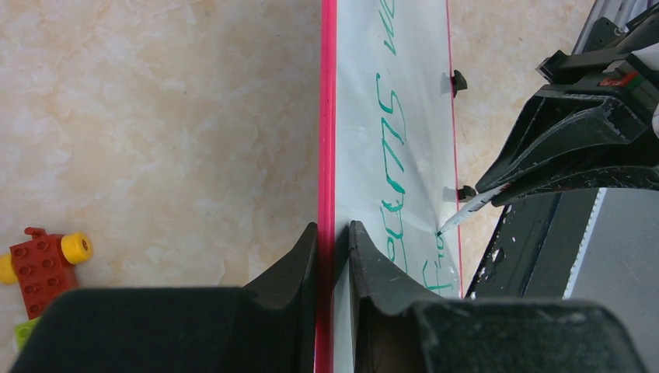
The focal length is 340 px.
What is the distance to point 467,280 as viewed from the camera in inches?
16.04

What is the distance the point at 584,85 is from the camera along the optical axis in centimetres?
17.6

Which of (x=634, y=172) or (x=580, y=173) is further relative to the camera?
(x=580, y=173)

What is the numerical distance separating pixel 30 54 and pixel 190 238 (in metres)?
0.242

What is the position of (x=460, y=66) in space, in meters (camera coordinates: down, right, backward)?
(-0.167, 0.174, -0.464)

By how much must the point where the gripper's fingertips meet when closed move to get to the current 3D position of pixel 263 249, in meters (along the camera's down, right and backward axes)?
(0.047, -0.076, -0.203)

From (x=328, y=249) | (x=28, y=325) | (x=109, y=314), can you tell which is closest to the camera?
(x=109, y=314)

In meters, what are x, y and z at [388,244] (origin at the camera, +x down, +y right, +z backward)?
(0.033, 0.030, -0.190)

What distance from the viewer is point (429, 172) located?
0.289 m

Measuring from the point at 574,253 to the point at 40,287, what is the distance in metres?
0.590

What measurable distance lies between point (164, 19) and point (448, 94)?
0.342m

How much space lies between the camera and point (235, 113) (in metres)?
0.371

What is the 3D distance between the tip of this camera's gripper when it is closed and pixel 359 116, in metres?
0.058

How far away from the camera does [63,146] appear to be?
32.3 cm

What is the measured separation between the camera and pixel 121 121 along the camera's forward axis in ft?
1.117

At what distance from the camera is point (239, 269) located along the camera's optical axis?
343mm

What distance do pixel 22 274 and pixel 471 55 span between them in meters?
0.555

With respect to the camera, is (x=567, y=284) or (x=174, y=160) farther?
(x=567, y=284)

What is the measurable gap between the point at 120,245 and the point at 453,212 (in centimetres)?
34.2

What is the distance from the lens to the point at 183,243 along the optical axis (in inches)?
13.14

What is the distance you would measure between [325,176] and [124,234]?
27.8cm

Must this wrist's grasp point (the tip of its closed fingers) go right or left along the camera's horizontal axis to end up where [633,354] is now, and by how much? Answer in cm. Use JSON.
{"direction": "right", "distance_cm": 2.8}

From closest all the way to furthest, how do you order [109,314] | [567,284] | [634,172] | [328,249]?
1. [109,314]
2. [328,249]
3. [634,172]
4. [567,284]

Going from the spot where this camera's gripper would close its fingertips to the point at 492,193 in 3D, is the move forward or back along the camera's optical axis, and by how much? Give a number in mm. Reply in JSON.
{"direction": "forward", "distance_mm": 101}

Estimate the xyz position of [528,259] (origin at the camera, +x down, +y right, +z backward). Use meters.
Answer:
(0.093, 0.249, -0.429)

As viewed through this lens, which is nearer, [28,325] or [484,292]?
[28,325]

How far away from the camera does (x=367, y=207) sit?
167 millimetres
